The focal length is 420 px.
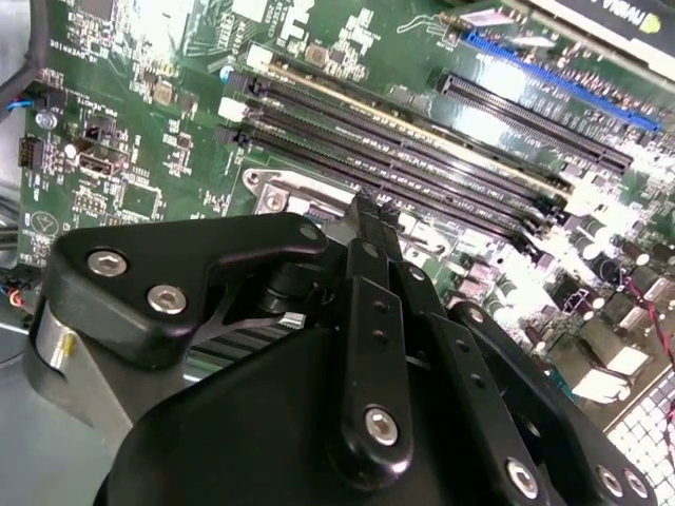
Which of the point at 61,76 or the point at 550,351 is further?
the point at 550,351

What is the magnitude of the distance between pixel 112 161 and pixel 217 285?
0.375ft

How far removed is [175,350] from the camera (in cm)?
7.0

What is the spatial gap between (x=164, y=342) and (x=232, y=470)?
2.4 cm

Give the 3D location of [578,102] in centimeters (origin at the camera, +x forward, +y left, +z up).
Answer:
(17.3, -10.1, 6.2)

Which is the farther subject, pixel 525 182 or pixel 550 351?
pixel 550 351

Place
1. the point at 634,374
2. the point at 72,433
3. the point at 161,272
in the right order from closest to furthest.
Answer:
1. the point at 161,272
2. the point at 72,433
3. the point at 634,374

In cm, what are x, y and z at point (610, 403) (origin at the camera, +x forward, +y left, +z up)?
(21.6, -14.4, -8.0)

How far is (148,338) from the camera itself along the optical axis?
0.066 meters

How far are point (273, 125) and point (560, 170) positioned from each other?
0.128 m

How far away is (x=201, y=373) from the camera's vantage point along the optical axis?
0.235 m

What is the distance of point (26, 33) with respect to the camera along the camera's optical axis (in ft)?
0.547

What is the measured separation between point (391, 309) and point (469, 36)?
0.377 feet

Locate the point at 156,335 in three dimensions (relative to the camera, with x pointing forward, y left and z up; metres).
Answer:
(0.066, 0.028, -0.014)

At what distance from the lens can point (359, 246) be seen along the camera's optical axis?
0.119m

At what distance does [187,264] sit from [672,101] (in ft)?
0.522

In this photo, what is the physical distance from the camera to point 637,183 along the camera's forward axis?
0.624 feet

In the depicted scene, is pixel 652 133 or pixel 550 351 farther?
pixel 550 351

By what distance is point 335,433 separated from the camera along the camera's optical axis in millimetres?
61

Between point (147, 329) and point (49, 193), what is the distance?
0.163 meters

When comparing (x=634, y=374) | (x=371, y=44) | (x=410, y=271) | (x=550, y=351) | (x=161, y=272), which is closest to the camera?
(x=161, y=272)

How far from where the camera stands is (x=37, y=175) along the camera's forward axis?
18.4 centimetres

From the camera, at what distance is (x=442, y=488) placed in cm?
6.5
